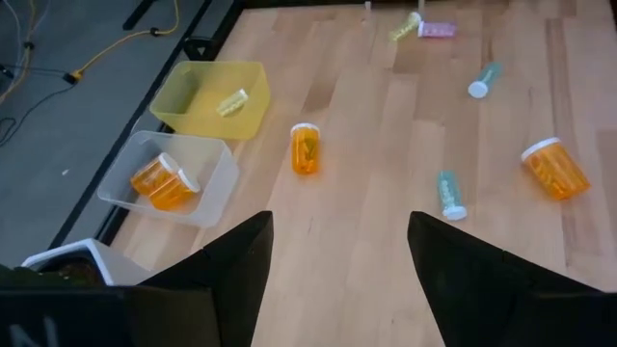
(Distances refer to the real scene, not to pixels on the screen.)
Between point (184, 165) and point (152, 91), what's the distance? I get 197 centimetres.
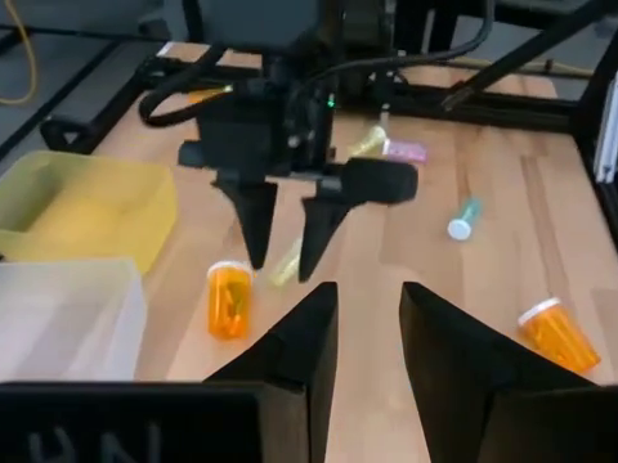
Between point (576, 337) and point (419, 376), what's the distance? I get 37 centimetres.
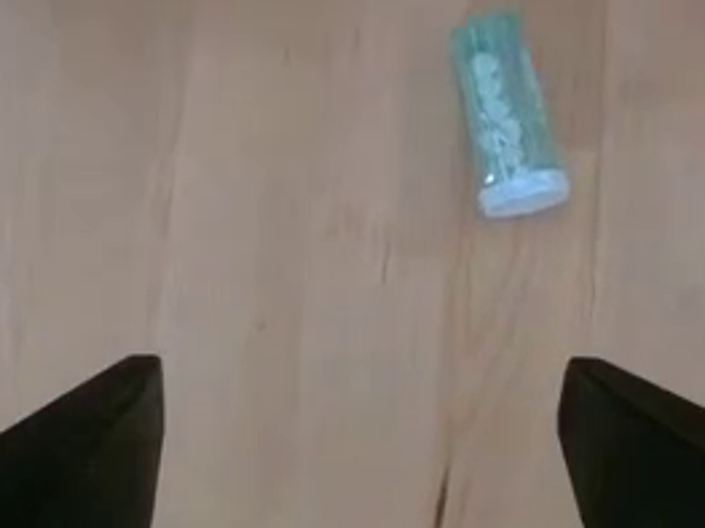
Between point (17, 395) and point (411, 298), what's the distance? I get 14 centimetres.
